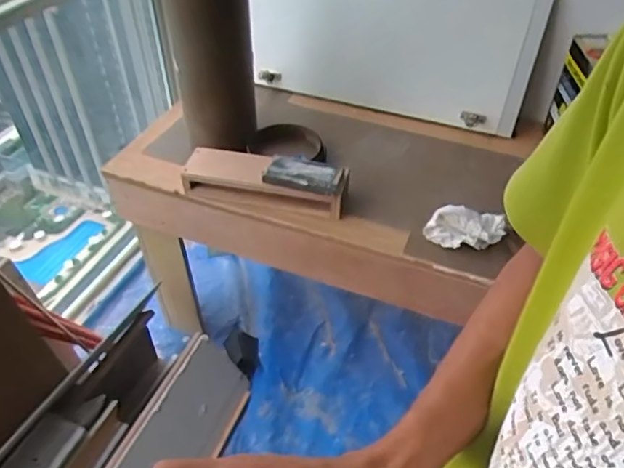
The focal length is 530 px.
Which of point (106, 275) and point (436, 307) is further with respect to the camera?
point (106, 275)

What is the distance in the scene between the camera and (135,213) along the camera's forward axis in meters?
1.285

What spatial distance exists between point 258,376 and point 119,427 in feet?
1.350

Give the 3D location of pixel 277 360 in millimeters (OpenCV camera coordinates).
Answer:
(-100, 368, 1535)

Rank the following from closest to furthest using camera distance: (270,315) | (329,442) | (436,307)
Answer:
(436,307), (329,442), (270,315)

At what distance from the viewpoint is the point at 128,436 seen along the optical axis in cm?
123.2

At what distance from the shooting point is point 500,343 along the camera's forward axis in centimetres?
35.4

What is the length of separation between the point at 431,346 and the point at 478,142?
25.67 inches

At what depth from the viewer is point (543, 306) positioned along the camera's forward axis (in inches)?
10.92

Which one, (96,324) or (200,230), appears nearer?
(200,230)

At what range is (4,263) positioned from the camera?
3.949 feet

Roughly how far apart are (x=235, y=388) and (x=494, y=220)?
32.92 inches

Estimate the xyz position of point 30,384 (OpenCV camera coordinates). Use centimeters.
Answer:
(-68.4, 36.7, 127.9)

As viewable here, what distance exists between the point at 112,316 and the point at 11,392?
1.489 ft

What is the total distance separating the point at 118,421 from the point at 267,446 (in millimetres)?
389

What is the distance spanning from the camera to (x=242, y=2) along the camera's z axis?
1.151 m

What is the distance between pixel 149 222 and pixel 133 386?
1.668ft

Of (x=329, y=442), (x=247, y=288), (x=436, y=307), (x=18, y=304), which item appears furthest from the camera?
(x=247, y=288)

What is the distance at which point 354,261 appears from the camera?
3.532ft

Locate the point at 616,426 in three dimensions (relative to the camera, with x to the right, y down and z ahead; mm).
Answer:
(116, 73, 200)

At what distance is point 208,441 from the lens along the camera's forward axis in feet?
4.439

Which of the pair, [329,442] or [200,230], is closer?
[200,230]

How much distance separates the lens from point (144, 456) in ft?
4.046
